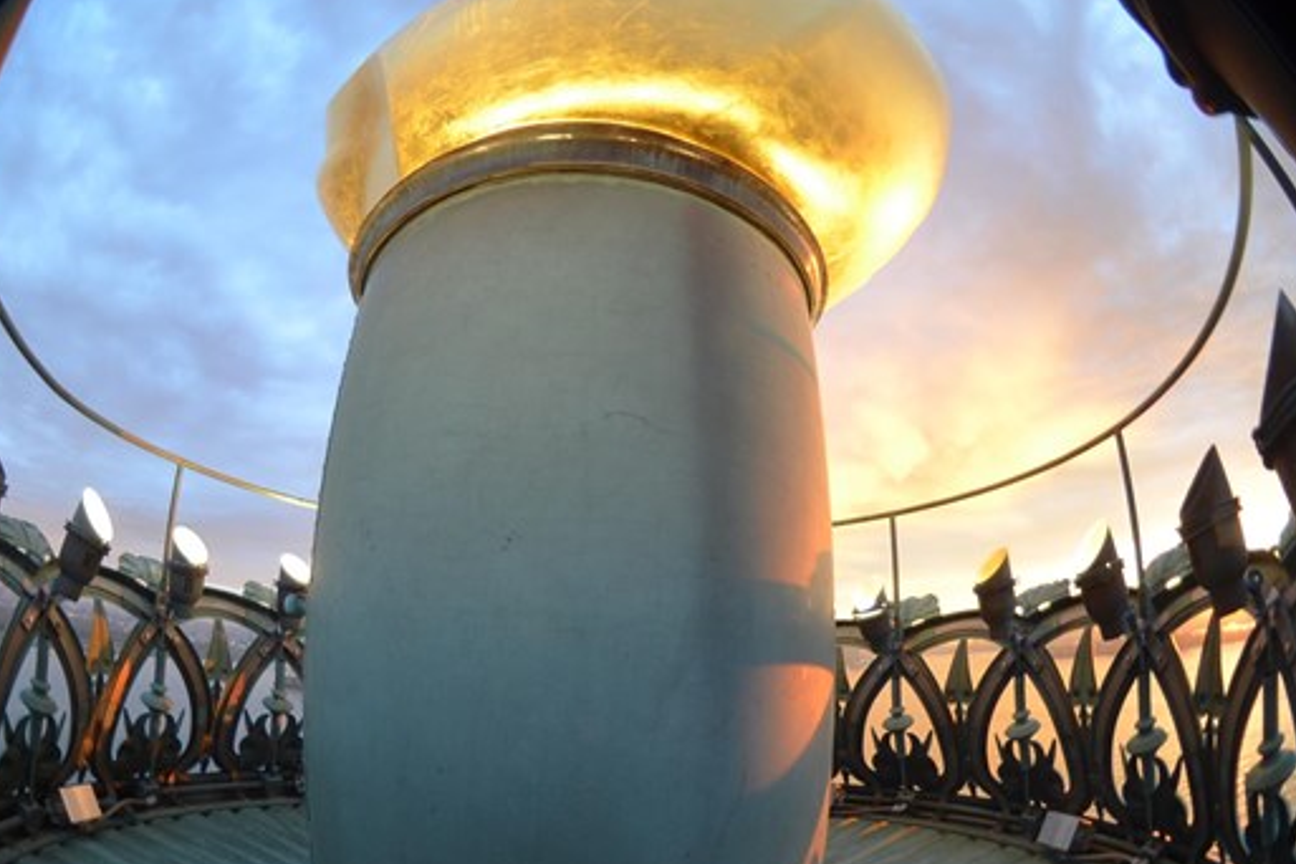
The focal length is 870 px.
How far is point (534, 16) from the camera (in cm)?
305.9
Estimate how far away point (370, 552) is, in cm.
270.3
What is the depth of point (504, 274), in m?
2.816
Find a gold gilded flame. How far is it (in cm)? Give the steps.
Location: (663, 74)
Endpoints: (370, 59), (946, 104)
Size in pixels = sqrt((946 - 370)^2 + (104 - 59)^2) = 578 px
Real size ≈ 210.0 cm
Distance from the camera = focal length * real size / size in pixels = 870 * 210.0 / 578 = 316.1 cm
